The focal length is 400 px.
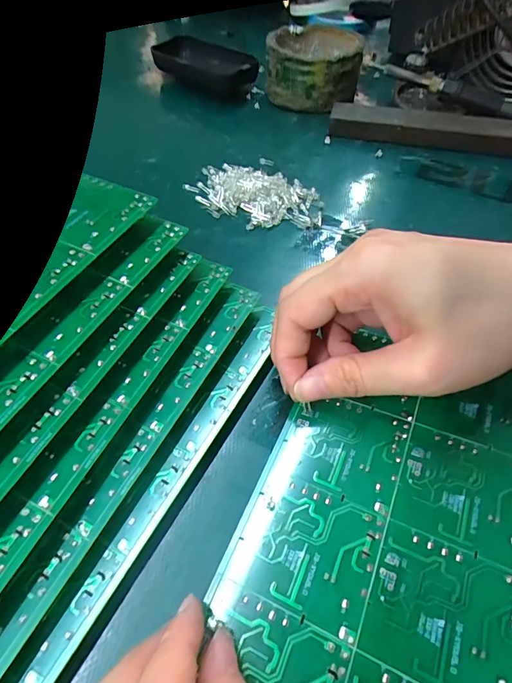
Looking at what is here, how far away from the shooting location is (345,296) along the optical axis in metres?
0.160

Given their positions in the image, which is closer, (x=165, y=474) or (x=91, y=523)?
(x=91, y=523)

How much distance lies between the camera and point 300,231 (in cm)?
27.3

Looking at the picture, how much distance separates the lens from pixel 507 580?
0.143 metres

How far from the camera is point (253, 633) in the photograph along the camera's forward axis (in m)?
0.140

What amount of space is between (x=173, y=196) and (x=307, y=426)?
198 millimetres

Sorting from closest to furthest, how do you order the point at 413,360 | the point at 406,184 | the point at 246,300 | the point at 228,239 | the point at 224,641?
the point at 224,641 < the point at 413,360 < the point at 246,300 < the point at 228,239 < the point at 406,184

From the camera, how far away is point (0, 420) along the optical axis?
13.9 centimetres

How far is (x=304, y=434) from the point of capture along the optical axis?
184 mm

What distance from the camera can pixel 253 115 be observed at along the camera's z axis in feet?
1.158

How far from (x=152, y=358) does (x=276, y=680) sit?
0.414 ft

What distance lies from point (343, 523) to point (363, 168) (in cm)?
26.2

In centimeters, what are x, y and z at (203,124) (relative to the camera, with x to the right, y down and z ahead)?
(-4.6, -18.9, 34.6)

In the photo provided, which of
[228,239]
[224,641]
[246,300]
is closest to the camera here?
[224,641]

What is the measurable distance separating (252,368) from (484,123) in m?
0.282

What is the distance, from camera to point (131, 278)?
179mm

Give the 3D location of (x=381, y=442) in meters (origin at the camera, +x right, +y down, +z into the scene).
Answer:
(0.057, 0.046, 0.179)

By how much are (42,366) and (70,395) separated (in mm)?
15

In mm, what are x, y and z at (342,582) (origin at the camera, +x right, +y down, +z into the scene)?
(32, 89, 147)

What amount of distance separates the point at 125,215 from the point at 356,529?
170 mm

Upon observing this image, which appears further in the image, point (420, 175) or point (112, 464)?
point (420, 175)

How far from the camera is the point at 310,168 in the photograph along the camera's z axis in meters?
0.309

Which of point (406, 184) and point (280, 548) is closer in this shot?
point (280, 548)
